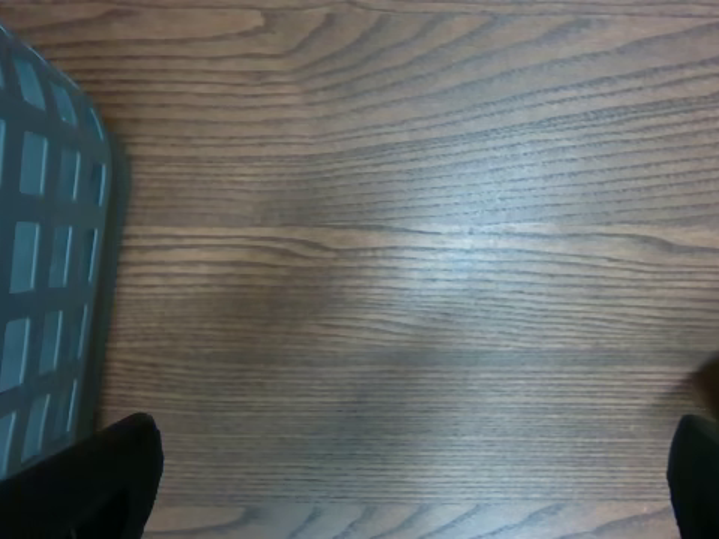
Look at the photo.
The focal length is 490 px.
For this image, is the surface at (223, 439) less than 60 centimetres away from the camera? Yes
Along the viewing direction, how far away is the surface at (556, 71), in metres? 0.271 metres
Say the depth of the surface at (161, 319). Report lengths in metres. 0.291 metres
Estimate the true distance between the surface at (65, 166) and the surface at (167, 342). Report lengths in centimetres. 11.7 centimetres
